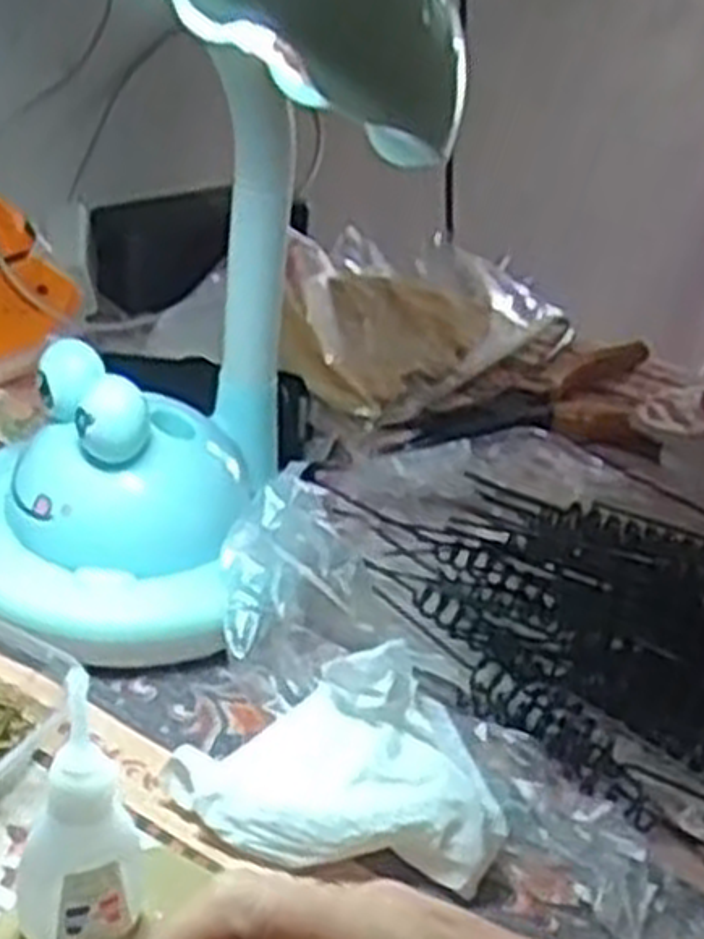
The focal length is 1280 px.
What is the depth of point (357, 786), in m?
0.371
